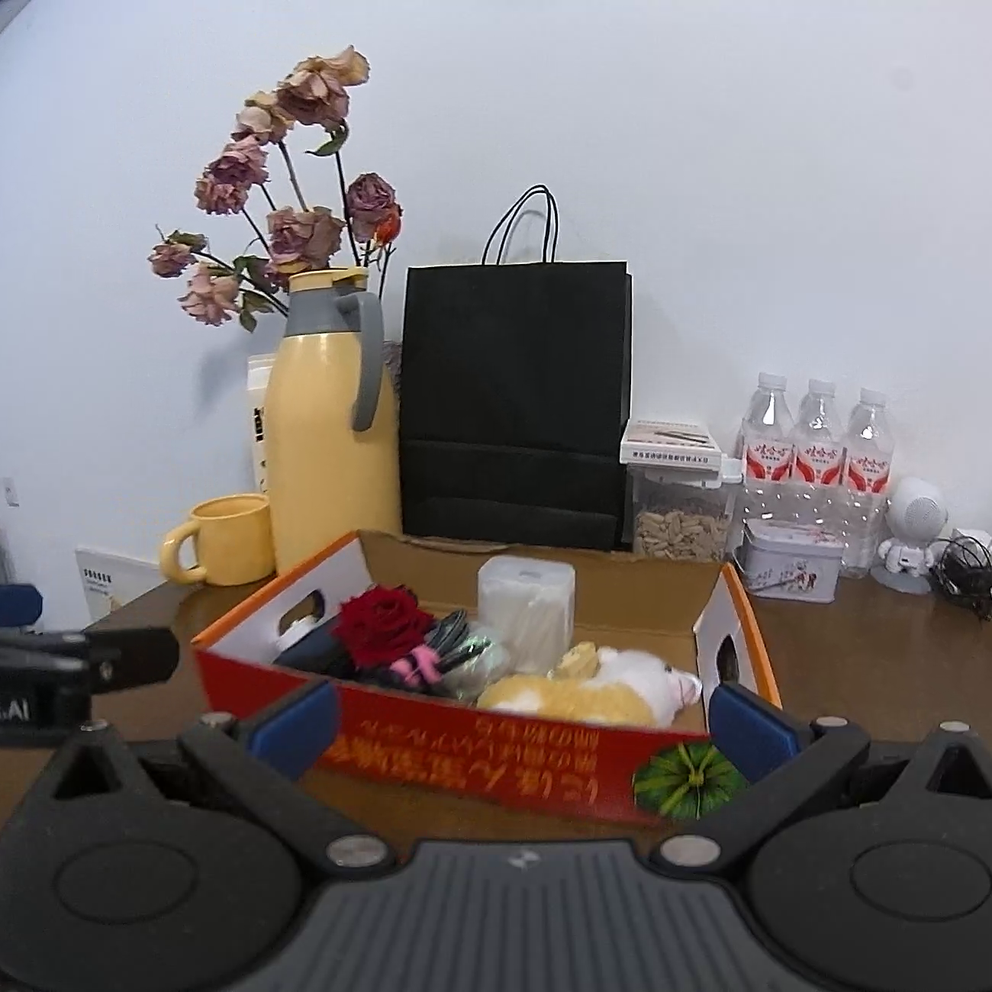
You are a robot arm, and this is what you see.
Query: To bring the red rose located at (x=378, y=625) to the box located at (x=785, y=559), should the robot move it toward the left or the right side of the image?
Result: Right
Query: depth check: moving the red rose to the box located at (x=785, y=559), does it go closer to the camera or farther from it?
Result: Farther
Query: Does the red rose measure wider than 10 cm? Answer yes or no.
Result: No
